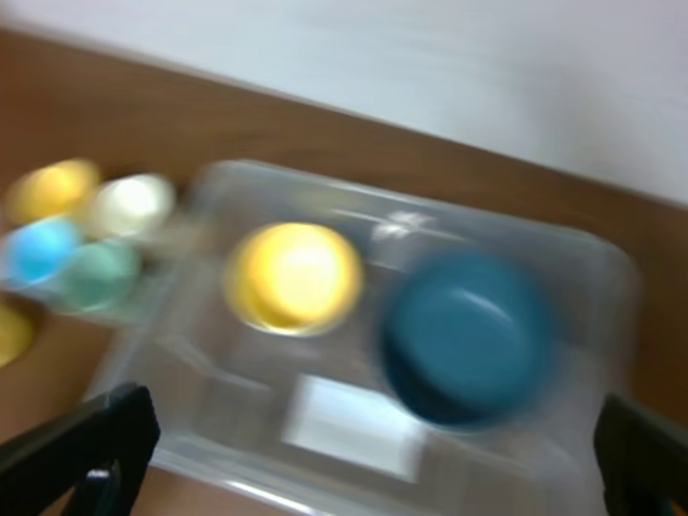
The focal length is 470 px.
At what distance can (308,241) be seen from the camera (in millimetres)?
518

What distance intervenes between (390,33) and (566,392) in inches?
16.46

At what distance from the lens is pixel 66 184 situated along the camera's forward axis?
57.2 centimetres

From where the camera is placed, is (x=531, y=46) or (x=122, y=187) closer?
(x=531, y=46)

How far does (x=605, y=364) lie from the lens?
0.47 meters

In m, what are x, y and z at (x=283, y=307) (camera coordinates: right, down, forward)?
(-0.066, 0.054, 0.515)

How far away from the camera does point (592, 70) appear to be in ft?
1.37

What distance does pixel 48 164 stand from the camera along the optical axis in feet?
2.26

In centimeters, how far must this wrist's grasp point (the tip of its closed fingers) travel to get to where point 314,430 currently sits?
41.2

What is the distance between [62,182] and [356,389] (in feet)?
1.39

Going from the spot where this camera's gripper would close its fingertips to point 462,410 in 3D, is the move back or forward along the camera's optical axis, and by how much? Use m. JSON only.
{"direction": "forward", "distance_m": 0.320}

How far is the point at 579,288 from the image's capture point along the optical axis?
511mm

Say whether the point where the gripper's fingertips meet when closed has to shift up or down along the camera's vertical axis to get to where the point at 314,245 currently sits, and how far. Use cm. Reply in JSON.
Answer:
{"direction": "up", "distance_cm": 4.8}

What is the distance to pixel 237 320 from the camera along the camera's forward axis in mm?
545

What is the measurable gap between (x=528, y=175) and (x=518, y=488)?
364 millimetres

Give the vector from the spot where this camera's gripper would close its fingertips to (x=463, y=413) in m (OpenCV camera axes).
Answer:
(0.103, 0.105, 0.318)

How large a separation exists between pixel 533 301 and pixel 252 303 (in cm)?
27.9

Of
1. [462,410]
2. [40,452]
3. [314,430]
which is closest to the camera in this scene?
[40,452]

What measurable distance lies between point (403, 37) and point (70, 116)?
0.54 metres

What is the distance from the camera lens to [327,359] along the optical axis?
0.51 m

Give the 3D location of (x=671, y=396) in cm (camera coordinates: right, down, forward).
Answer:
(33.2, 14.0, 45.1)

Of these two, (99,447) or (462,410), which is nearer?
(99,447)

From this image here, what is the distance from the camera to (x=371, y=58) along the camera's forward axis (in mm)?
535

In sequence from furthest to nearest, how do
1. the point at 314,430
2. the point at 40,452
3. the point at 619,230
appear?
the point at 619,230
the point at 314,430
the point at 40,452

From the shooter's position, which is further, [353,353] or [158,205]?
[158,205]

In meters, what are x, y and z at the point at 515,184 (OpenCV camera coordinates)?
(0.219, -0.094, 0.580)

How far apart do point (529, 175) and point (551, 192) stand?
3.5 cm
